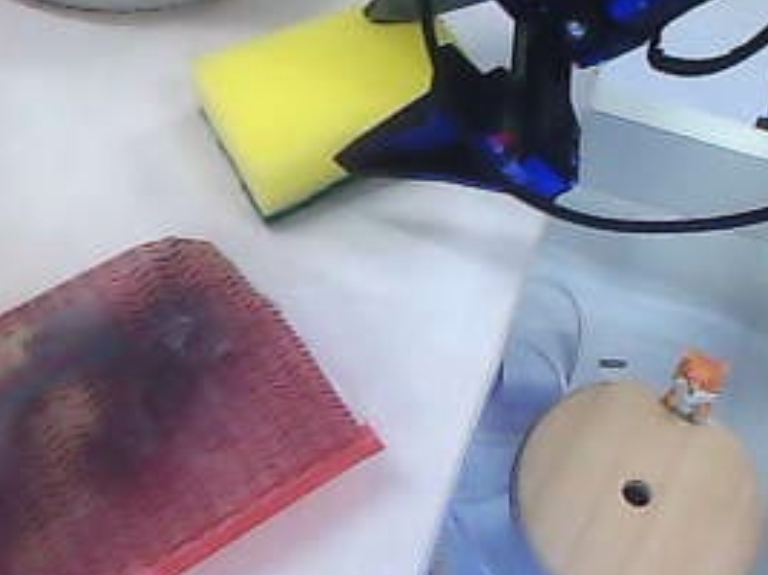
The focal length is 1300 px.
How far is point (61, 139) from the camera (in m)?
0.526
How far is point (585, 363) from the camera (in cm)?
64.8
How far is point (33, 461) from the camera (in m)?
0.414
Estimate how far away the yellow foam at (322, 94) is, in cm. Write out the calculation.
Physical size ≈ 9.0 cm
Endpoints: (221, 145), (422, 45)
Size in the image = √((422 − 221)² + (145 − 45)²) = 225 px
Distance from the camera = focal length × physical size / size in the image = 1300 × 9.0 / 225 = 52.0 cm
